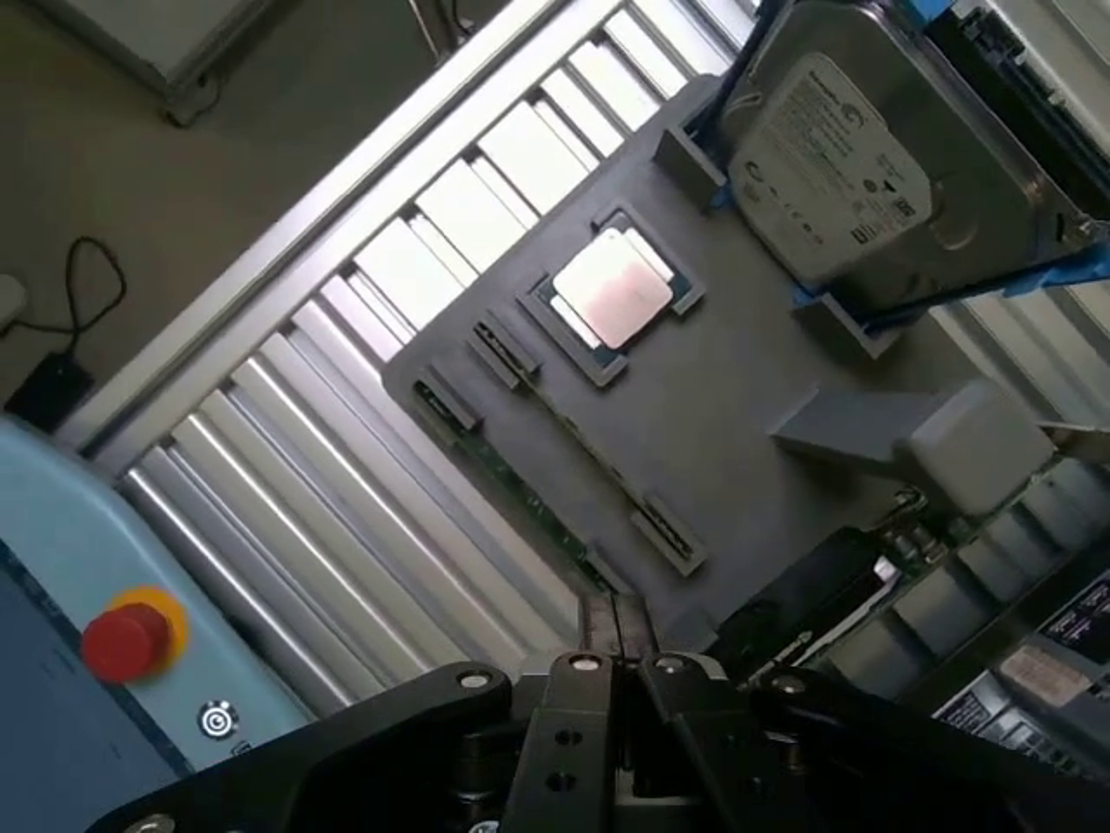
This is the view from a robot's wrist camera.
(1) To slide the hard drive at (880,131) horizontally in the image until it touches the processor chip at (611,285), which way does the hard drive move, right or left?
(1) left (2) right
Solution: (1) left
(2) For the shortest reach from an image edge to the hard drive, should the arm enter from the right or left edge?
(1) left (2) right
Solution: (2) right
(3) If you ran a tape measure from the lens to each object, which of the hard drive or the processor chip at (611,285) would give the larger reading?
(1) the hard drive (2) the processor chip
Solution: (2) the processor chip
